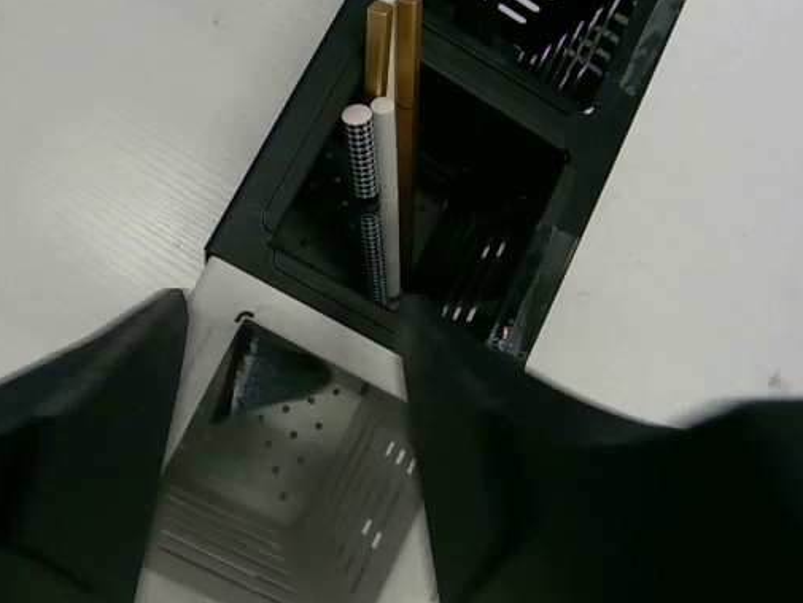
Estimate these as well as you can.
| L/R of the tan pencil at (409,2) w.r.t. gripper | right |
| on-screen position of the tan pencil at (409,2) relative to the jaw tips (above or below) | above |
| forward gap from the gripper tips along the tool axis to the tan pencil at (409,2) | 3.2 in |
